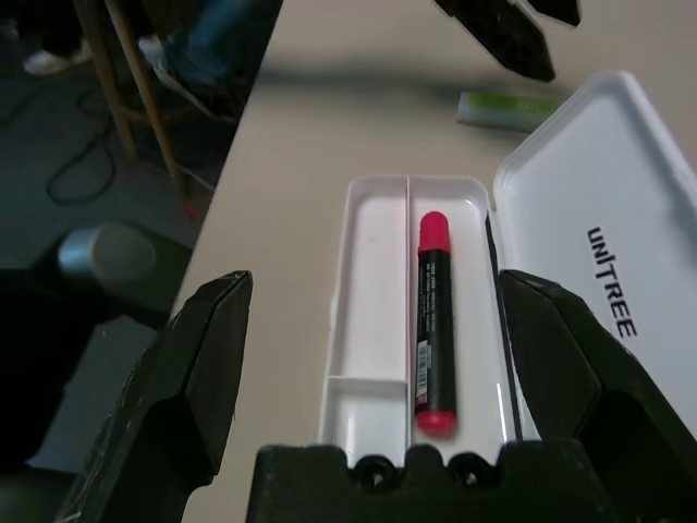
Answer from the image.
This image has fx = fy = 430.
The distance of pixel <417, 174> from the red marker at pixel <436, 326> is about 123 mm.
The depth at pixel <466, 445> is 183 mm.
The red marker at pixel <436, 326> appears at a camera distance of 205 mm.
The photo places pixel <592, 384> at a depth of 78 mm.
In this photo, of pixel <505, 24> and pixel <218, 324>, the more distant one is pixel <505, 24>.
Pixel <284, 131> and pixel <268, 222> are 92 mm apart.
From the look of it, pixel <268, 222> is 270 mm from the camera.
